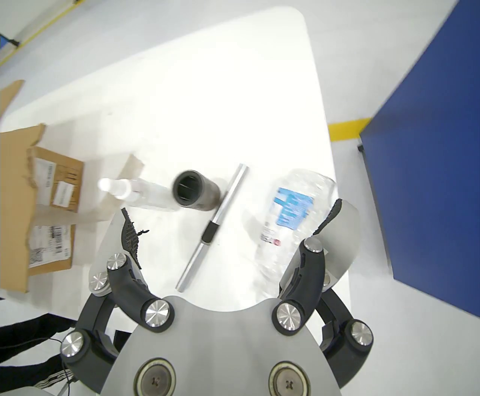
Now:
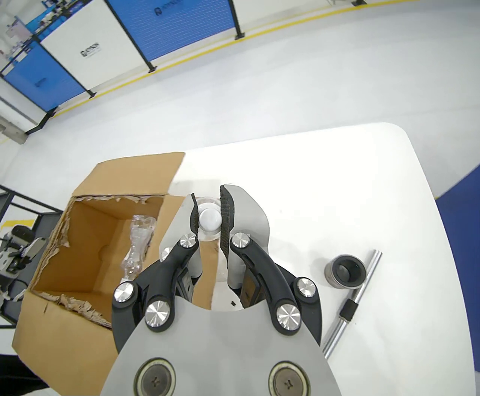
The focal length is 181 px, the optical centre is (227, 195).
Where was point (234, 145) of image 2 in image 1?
[109, 66]
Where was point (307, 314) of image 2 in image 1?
on the gripper
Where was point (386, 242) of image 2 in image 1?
[257, 156]
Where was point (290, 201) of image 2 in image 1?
[162, 124]
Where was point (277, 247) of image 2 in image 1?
[146, 178]
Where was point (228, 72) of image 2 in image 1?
out of view
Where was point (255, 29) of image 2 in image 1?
out of view
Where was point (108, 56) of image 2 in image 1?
out of view
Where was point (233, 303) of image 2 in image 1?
hidden
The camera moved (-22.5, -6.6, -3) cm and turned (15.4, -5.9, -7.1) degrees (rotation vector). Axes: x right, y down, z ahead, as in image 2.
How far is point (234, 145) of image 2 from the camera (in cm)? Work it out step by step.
Same point in image 1: (109, 66)
Lens distortion: too large to triangulate
Estimated depth ≈ 55.8 cm
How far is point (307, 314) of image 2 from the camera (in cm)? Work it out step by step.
Same point in image 1: it moves with the camera, so can't triangulate
Estimated depth ≈ 6.4 cm
